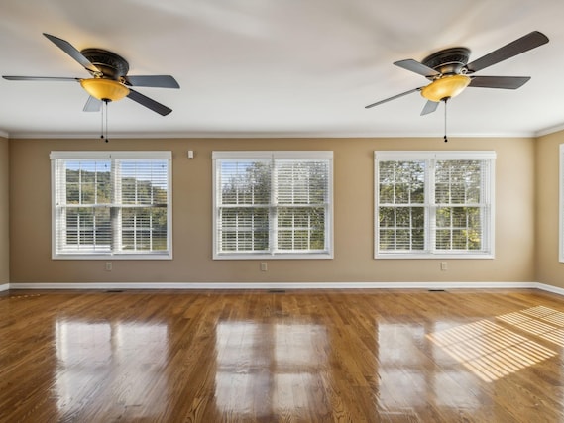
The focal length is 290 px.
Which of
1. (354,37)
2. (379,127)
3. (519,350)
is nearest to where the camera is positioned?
(354,37)

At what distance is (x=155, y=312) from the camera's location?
3715 millimetres

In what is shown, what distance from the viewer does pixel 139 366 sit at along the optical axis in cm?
237

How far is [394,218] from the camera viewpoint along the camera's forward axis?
5167 millimetres

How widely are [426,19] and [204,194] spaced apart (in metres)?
3.89

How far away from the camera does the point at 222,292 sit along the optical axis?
4.73m

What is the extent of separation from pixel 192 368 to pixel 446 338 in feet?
8.27

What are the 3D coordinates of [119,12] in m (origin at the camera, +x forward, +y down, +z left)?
(1.94, -1.37, 1.12)

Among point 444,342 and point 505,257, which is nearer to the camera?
point 444,342

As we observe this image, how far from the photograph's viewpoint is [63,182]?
16.0 feet

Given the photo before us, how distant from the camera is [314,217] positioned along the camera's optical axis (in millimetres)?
5116

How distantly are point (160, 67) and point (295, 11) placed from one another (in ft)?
4.69

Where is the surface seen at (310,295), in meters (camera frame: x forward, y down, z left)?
(4.59, 1.33, -0.45)

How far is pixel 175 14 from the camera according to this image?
197cm

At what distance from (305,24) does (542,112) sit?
3966mm

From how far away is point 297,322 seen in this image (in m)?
3.41

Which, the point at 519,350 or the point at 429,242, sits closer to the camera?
the point at 519,350

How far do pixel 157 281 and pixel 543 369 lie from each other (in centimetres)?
497

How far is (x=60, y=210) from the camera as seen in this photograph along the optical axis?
4883mm

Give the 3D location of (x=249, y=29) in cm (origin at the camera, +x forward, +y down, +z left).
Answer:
(216, -137, 25)

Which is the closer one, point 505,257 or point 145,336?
point 145,336

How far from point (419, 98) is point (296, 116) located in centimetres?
157

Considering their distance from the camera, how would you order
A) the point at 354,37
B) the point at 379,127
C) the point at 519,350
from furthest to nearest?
1. the point at 379,127
2. the point at 519,350
3. the point at 354,37
